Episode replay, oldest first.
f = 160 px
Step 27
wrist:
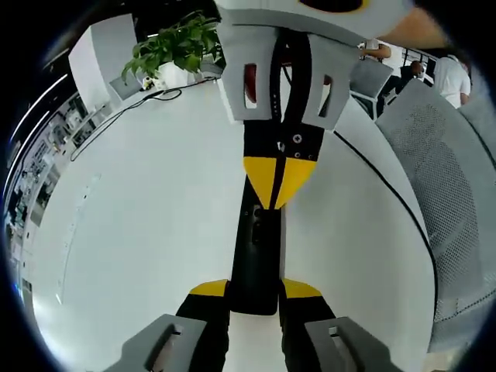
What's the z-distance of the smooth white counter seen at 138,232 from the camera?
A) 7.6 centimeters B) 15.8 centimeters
B)
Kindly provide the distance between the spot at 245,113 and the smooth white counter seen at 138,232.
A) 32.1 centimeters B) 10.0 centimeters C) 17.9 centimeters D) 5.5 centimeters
C)
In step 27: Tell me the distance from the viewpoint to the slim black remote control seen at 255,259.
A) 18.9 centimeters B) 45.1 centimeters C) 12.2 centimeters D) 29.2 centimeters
C)
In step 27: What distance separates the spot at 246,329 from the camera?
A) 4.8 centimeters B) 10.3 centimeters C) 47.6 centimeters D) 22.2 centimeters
B)
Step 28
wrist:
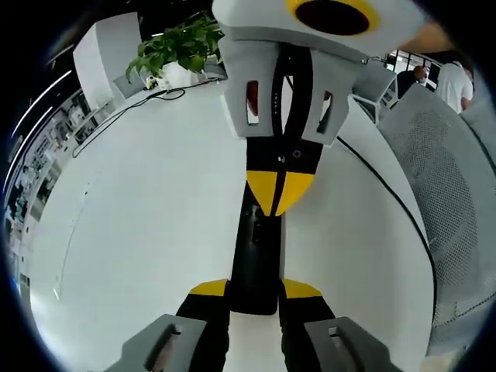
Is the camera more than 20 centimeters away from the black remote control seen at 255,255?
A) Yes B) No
B)
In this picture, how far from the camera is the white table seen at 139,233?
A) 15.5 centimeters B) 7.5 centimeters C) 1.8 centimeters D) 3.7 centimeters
A)
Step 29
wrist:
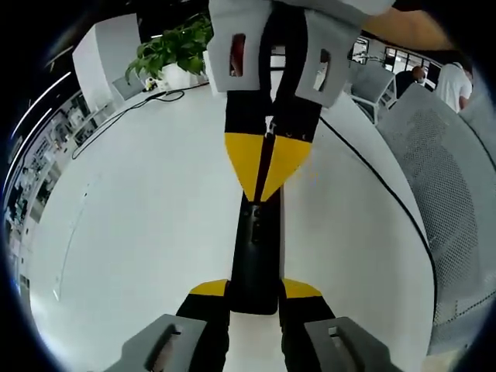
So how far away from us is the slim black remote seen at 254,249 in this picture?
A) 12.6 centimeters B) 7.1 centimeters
A)
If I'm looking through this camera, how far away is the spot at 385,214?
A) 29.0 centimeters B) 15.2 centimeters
B)
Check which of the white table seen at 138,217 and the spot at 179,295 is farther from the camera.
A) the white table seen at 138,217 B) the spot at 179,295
A)
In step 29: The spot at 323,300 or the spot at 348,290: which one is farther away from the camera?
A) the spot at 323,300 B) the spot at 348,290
B)
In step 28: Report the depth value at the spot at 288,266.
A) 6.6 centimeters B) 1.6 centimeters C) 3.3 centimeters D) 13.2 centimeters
D)
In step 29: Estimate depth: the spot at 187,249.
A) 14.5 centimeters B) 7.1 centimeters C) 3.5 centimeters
A)
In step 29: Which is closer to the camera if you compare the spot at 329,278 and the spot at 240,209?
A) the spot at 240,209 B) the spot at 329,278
B)
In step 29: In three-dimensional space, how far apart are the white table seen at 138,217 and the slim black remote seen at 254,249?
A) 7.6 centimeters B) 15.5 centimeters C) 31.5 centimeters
B)
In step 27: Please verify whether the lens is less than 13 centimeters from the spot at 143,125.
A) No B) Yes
A)
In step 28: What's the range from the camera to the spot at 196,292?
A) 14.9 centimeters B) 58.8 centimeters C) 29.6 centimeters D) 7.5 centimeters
D)
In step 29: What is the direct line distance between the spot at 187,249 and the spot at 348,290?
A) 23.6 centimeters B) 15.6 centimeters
B)
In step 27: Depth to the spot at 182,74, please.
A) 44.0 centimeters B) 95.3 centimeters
A)
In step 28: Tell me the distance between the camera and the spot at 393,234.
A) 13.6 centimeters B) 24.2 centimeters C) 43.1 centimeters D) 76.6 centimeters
A)
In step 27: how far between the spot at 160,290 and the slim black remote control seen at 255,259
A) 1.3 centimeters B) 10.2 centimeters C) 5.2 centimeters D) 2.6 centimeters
B)
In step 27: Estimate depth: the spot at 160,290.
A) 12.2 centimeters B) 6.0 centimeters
A)
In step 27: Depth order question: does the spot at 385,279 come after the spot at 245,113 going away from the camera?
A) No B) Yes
B)
